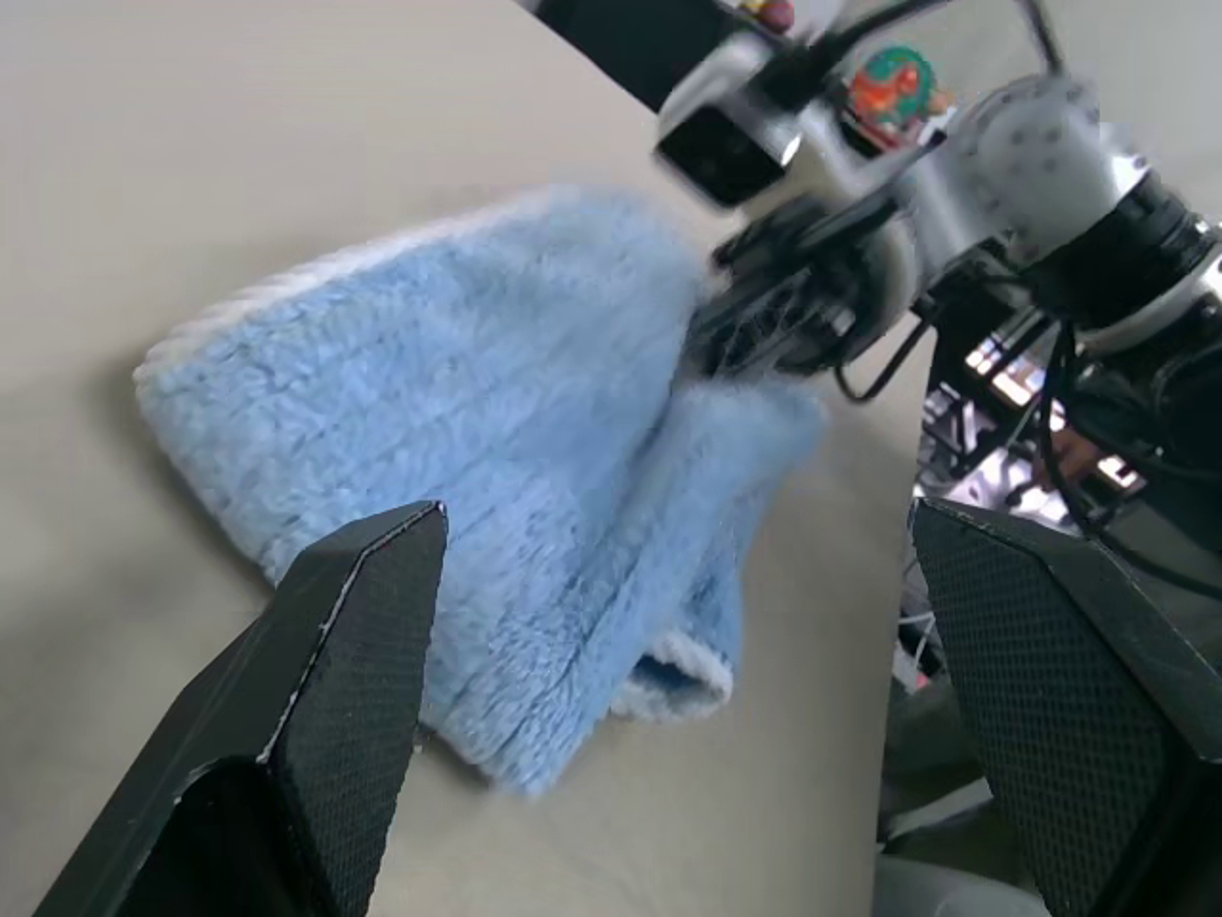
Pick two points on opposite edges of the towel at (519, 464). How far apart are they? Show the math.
Physical span ≈ 14.0 cm
Opposite edges: (346, 251), (716, 707)
Span in the image = √((716 - 346)² + (707 - 251)²) = 587 px
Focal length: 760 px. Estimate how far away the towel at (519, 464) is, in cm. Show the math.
Depth = focal length · physical span / span in the image = 760 · 14.0 / 587 = 18.1 cm
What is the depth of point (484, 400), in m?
0.184
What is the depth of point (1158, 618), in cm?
6.7
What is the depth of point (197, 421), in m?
0.149
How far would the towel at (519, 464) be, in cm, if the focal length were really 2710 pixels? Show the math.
Depth = focal length · physical span / span in the image = 2710 · 14.0 / 587 = 64.6 cm
